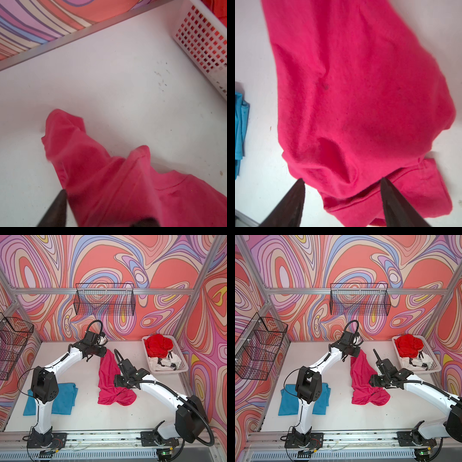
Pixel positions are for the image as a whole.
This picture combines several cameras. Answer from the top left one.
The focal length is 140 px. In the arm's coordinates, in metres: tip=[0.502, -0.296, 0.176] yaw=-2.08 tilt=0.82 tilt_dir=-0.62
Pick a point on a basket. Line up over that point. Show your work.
Basket: pixel (224, 64)
Spot straight below the gripper: (84, 183)
Error right in the picture ≈ 0.267 m
Error up in the picture ≈ 0.202 m
Picture right, in the arm's axes = (cos(yaw), sin(yaw)) = (cos(-2.08), sin(-2.08)) = (-0.487, -0.873)
Picture up, in the arm's axes = (-sin(yaw), cos(yaw)) = (0.873, -0.487)
Move = error right × picture right + error up × picture up = 0.267 × (-0.487, -0.873) + 0.202 × (0.873, -0.487) = (0.046, -0.331) m
Target = tip + move = (0.502, -0.296) + (0.046, -0.331) = (0.548, -0.627) m
Distance to move = √(0.046² + (-0.331)²) = 0.334 m
Lined up already (within 0.02 m)? 0.334 ≥ 0.02, so no
